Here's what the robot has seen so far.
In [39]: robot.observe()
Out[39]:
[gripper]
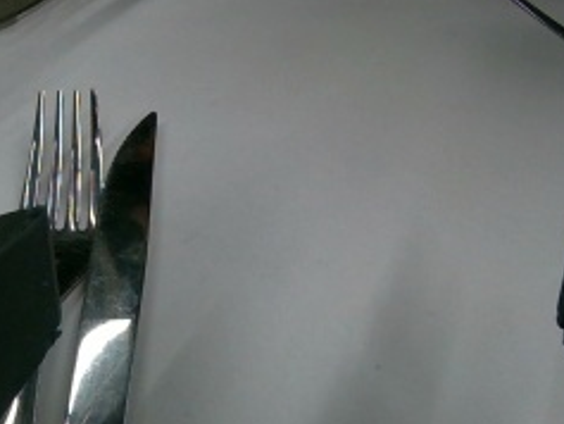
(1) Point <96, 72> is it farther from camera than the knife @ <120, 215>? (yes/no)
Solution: Yes.
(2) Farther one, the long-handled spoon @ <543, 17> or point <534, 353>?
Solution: long-handled spoon @ <543, 17>
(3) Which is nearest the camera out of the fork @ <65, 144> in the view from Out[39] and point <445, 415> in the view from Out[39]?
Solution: point <445, 415> in the view from Out[39]
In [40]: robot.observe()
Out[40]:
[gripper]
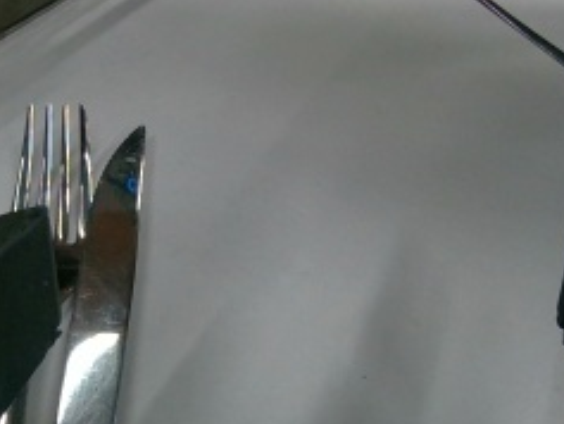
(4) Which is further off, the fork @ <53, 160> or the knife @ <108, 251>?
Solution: fork
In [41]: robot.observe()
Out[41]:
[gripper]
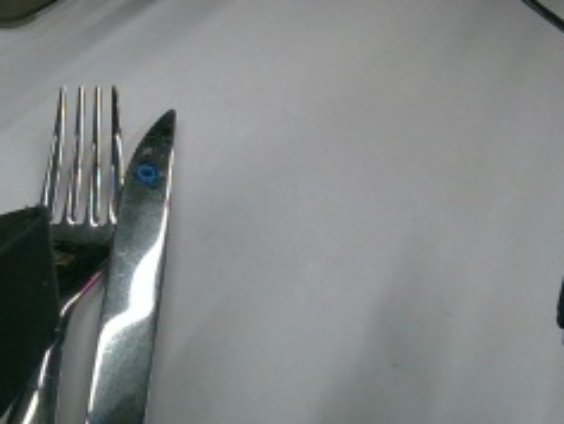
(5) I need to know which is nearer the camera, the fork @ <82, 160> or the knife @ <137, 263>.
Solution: knife
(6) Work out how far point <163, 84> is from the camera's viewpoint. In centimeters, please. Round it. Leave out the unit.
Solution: 19
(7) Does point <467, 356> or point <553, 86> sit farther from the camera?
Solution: point <553, 86>
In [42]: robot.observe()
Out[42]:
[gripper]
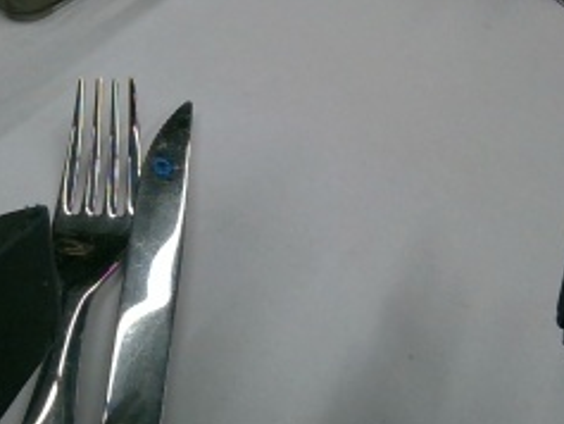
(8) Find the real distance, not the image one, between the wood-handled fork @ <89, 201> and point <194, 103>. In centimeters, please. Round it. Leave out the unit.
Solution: 5
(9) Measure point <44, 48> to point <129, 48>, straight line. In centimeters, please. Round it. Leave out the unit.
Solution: 3
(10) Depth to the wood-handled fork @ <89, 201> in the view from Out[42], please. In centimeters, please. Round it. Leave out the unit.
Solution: 15
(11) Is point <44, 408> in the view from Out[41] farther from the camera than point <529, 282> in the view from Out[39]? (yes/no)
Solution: No.
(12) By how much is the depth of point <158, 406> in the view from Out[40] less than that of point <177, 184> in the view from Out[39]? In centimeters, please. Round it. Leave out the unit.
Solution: 4
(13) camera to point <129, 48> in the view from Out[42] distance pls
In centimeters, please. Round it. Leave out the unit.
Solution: 20
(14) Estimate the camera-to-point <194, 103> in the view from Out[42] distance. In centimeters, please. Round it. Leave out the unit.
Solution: 18
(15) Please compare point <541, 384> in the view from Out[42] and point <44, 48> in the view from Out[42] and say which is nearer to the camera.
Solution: point <541, 384> in the view from Out[42]
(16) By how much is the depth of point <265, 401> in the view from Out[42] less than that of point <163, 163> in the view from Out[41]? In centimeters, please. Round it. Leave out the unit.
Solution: 3
